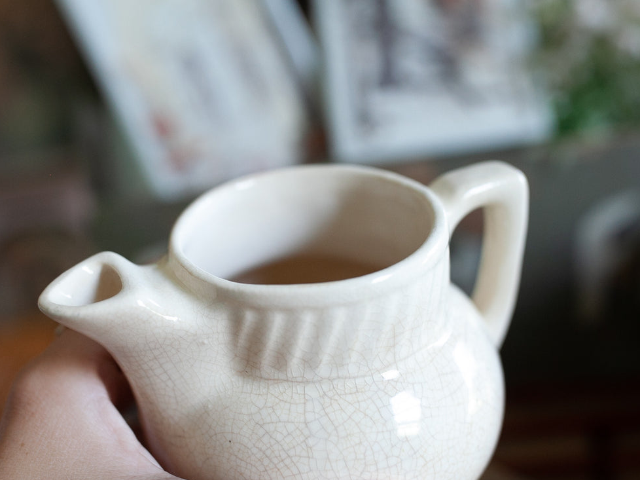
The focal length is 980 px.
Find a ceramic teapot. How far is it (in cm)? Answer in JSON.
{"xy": [315, 329], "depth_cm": 24.3}
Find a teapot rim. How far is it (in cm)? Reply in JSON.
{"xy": [315, 289], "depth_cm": 23.8}
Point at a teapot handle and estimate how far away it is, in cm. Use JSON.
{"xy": [497, 234], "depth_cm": 29.8}
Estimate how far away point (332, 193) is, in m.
0.300
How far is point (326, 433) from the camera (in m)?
0.249
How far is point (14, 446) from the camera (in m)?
0.268
